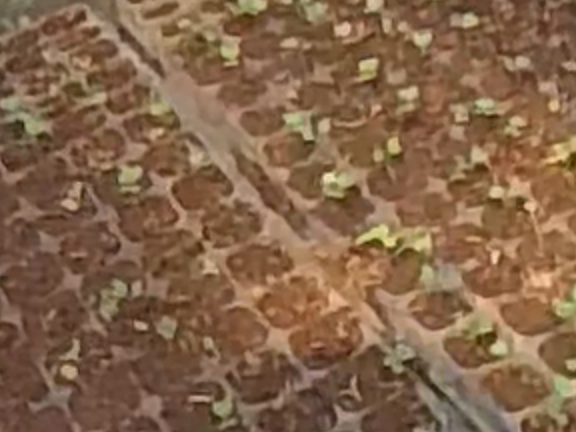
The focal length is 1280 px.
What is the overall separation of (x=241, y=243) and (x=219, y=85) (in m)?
0.162

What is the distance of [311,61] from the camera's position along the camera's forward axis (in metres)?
0.816

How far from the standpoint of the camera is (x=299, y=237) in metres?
0.695

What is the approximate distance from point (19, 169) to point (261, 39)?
18.1cm

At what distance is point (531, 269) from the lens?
2.127 feet

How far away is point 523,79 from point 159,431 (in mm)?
313

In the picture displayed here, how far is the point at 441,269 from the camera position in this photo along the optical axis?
65.8 centimetres

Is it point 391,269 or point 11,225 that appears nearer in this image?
point 391,269

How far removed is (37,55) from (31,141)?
118mm

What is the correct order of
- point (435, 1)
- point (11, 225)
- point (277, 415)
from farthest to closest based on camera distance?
point (435, 1)
point (11, 225)
point (277, 415)

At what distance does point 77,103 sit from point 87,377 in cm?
23.8

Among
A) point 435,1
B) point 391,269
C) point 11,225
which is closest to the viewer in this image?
point 391,269

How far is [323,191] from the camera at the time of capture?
734 millimetres

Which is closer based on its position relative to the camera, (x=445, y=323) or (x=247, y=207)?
(x=445, y=323)

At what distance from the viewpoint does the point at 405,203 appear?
71.3cm

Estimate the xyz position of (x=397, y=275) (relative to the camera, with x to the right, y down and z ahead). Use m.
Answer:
(0.057, 0.031, 0.665)

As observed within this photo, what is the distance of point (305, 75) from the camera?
811 mm

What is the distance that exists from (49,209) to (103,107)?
0.097 meters

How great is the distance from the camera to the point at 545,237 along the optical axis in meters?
0.669

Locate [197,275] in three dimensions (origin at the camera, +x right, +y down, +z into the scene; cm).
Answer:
(-4.9, 3.2, 68.6)

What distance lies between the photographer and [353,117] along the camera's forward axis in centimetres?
76.9

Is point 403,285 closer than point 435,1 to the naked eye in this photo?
Yes

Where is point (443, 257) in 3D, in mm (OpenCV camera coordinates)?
(81, 21, 668)
